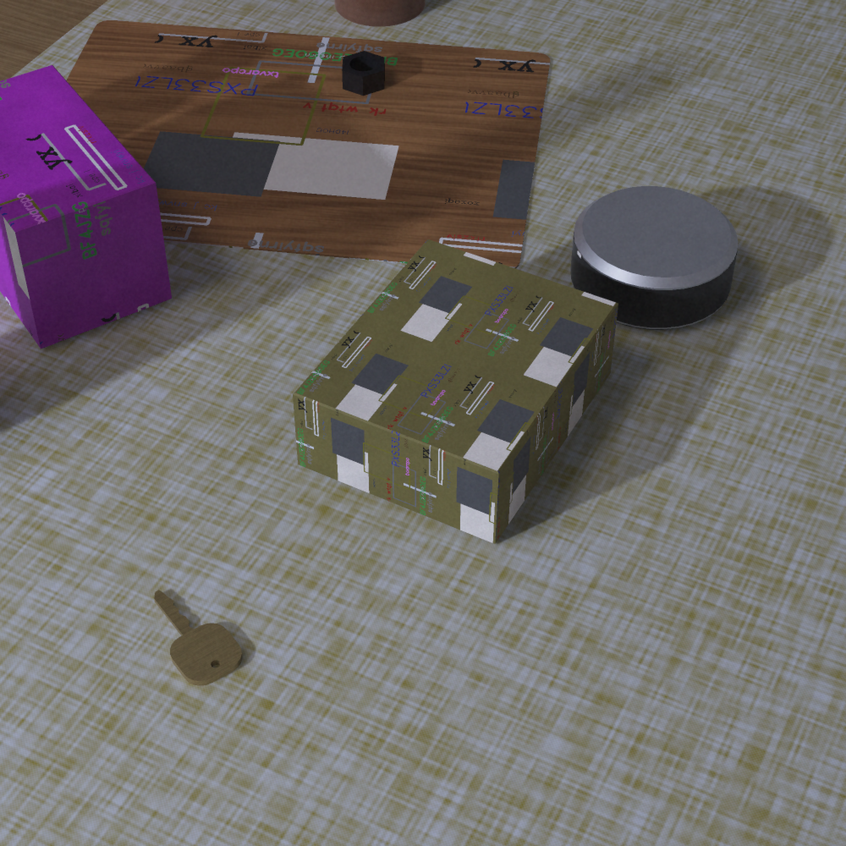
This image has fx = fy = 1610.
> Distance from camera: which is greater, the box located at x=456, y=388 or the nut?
The nut is deeper.
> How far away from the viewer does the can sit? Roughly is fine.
Depth: 82 cm.
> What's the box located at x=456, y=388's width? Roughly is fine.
That'd be about 12 cm.
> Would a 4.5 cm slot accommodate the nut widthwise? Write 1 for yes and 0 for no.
1
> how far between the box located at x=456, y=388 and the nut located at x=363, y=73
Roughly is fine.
approx 32 cm
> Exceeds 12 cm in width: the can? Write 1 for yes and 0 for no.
0
